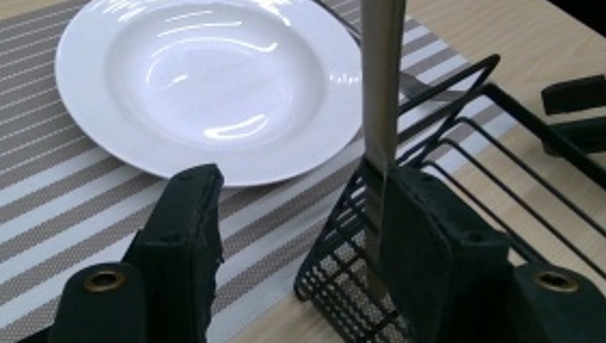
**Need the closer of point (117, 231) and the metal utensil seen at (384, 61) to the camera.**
the metal utensil seen at (384, 61)

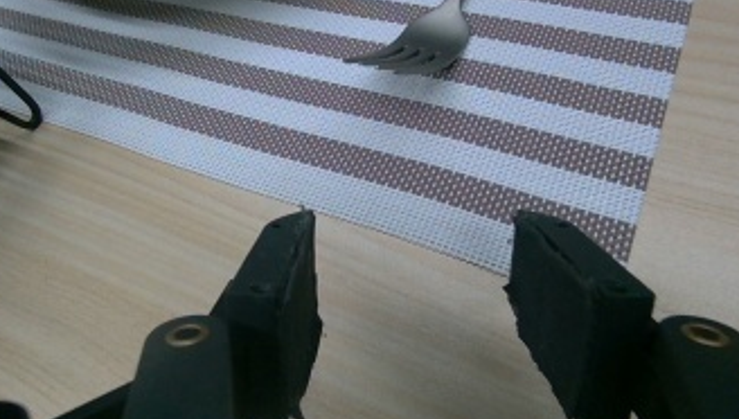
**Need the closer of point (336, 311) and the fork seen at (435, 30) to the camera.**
point (336, 311)

